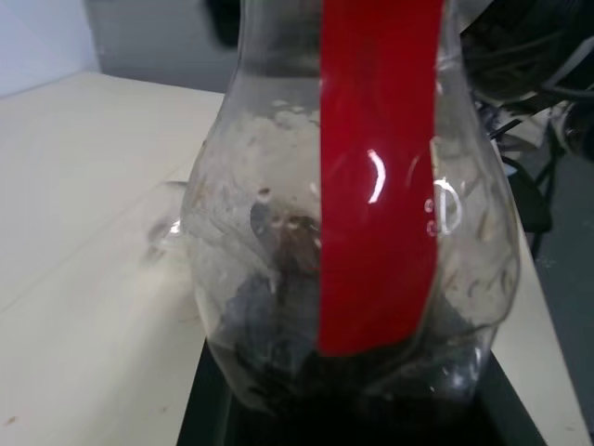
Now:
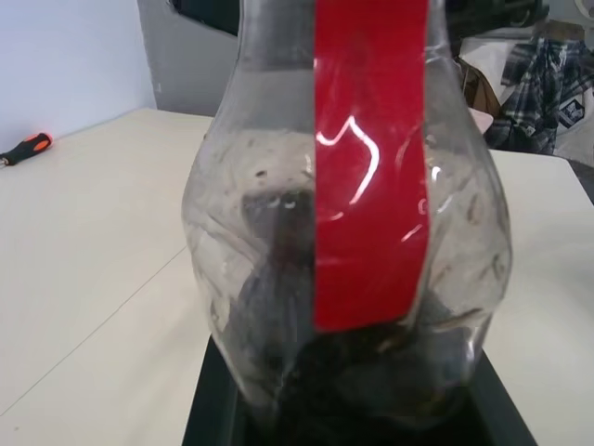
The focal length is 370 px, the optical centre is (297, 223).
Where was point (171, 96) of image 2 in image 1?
[117, 60]
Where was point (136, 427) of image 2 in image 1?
[62, 378]
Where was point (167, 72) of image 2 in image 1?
[110, 34]
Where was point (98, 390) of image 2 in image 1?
[26, 348]
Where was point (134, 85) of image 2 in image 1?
[74, 46]
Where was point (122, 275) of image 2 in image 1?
[54, 242]
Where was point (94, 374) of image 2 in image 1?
[22, 334]
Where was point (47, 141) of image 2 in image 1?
out of view
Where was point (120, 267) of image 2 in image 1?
[52, 234]
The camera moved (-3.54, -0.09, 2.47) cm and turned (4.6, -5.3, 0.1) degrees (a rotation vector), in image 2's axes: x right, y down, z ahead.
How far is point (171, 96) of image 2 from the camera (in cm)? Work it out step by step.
Match in image 1: (117, 60)
Lens distortion: small
Without the rotation = (117, 60) rotated by (-4.6, 5.3, -0.1) degrees = (162, 100)
Parallax in x = 162 - 171 = -9 px, too small to triangulate
Depth by eye: about 84.6 cm
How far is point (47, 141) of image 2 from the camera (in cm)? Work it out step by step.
Match in image 1: out of view, so can't triangulate
Depth by eye: about 61.6 cm
